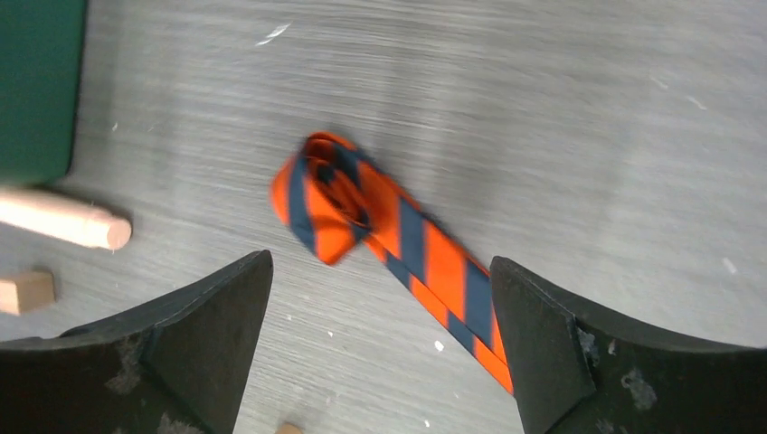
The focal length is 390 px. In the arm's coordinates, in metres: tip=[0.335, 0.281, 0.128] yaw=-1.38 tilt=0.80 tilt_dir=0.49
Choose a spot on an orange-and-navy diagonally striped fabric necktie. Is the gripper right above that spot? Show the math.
Orange-and-navy diagonally striped fabric necktie: pixel (342, 205)
Going straight down, the gripper lands at: (428, 225)
Offset right in the image ≈ -0.049 m
Offset up in the image ≈ 0.012 m
Image right, in the arm's axes = (cos(yaw), sin(yaw)) = (cos(-1.38), sin(-1.38)) = (0.190, -0.982)
Image up, in the arm's axes = (-sin(yaw), cos(yaw)) = (0.982, 0.190)
Move = offset right × image right + offset up × image up = -0.049 × (0.190, -0.982) + 0.012 × (0.982, 0.190) = (0.002, 0.050) m
Goal = tip + move = (0.335, 0.281) + (0.002, 0.050) = (0.337, 0.331) m
Length of the move = √(0.002² + 0.050²) = 0.050 m
Lined up (within 0.02 m)? 0.050 ≥ 0.02, so no
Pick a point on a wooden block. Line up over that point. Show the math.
Wooden block: pixel (27, 287)
Going straight down, the gripper lands at: (428, 225)
Offset right in the image ≈ -0.357 m
Offset up in the image ≈ -0.073 m
Image right, in the arm's axes = (cos(yaw), sin(yaw)) = (cos(-1.38), sin(-1.38)) = (0.190, -0.982)
Image up, in the arm's axes = (-sin(yaw), cos(yaw)) = (0.982, 0.190)
Move = offset right × image right + offset up × image up = -0.357 × (0.190, -0.982) + (-0.073) × (0.982, 0.190) = (-0.140, 0.337) m
Goal = tip + move = (0.335, 0.281) + (-0.140, 0.337) = (0.195, 0.618) m
Length of the move = √((-0.140)² + 0.337²) = 0.365 m
Lined up before moving (within 0.02 m)? 0.365 ≥ 0.02, so no
